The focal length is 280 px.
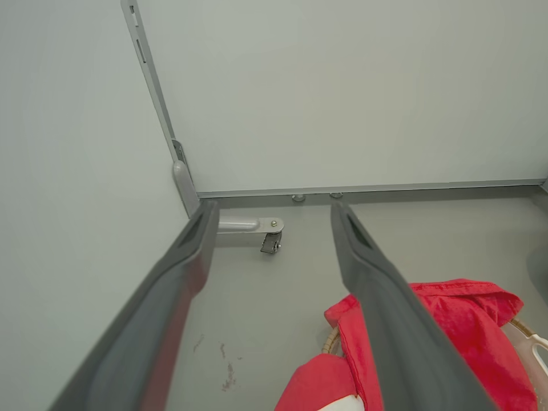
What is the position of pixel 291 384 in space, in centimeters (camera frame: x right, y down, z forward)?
(2.1, 20.8, 32.8)

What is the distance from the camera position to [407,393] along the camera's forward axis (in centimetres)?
5.8

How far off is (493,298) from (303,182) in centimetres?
44.4

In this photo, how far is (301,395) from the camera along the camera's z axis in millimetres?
312

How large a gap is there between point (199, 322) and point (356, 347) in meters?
0.325

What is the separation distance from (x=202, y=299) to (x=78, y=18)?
0.514 meters

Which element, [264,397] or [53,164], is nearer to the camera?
[53,164]

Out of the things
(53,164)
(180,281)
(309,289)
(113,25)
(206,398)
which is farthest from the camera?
(309,289)

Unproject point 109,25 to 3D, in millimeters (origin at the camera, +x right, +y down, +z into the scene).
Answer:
(-209, -230, 335)

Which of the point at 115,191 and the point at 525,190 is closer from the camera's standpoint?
the point at 115,191

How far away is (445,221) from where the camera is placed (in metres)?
0.729

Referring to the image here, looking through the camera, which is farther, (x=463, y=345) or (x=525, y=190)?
(x=525, y=190)

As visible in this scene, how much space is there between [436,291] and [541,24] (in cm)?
53.1

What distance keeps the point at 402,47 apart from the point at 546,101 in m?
0.365

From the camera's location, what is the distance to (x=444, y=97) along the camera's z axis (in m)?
0.576

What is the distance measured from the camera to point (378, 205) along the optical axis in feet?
2.574

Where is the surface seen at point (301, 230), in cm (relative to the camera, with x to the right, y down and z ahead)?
(7.2, 6.5, 72.9)

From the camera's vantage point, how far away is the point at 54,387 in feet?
0.813

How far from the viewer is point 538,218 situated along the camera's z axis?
2.345 feet

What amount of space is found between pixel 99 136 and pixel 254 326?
0.427m

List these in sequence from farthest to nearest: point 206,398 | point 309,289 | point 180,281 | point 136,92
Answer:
1. point 309,289
2. point 206,398
3. point 136,92
4. point 180,281

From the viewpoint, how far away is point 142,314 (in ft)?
0.212

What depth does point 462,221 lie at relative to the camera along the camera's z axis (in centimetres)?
72.6
